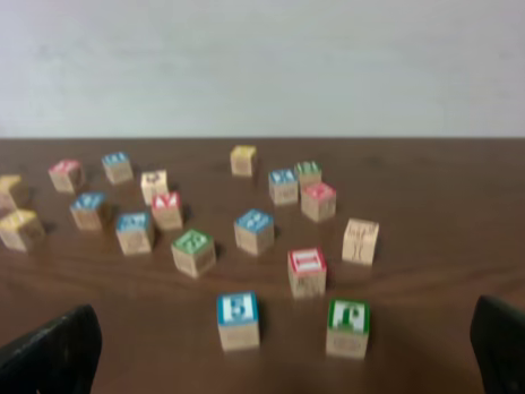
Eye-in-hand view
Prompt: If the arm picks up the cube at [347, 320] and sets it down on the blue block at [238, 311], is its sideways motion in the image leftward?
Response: Yes

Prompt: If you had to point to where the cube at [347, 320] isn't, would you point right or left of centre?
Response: Left

